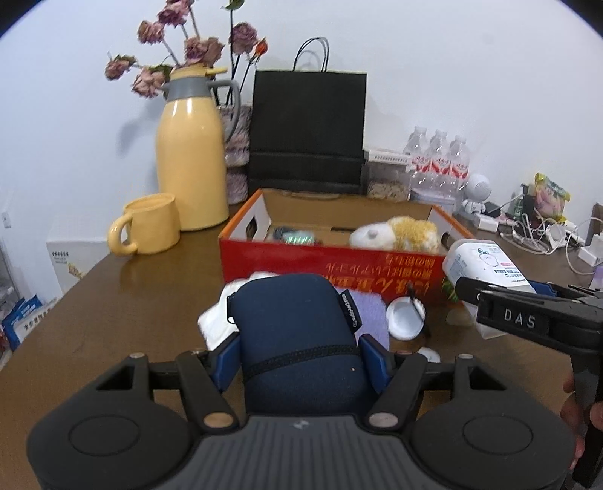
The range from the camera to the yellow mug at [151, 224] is 0.396 m.
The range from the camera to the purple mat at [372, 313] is 0.269 m.
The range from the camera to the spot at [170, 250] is 0.429 m.
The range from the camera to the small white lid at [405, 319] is 0.266 m.
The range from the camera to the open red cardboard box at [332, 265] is 0.300 m.
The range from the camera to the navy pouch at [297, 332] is 0.137 m.
